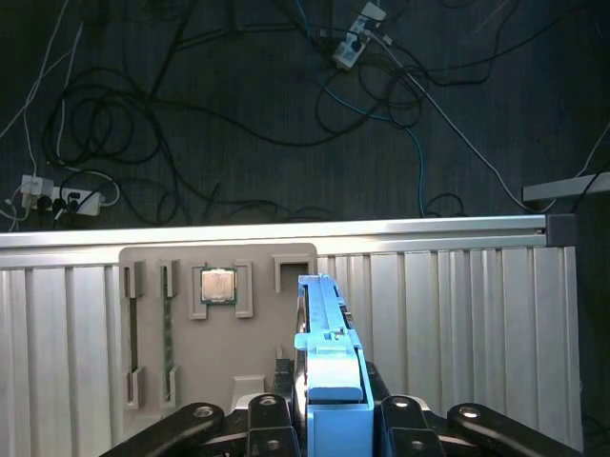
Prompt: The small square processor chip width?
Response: Looks like 3.5 centimetres.

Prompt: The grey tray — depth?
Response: Maybe 39.7 centimetres.

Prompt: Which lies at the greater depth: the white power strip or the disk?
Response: The white power strip is the farther one.

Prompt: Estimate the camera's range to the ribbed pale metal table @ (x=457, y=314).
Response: Roughly 43.1 centimetres.

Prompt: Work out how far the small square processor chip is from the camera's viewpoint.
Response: I'd estimate 38.9 centimetres.

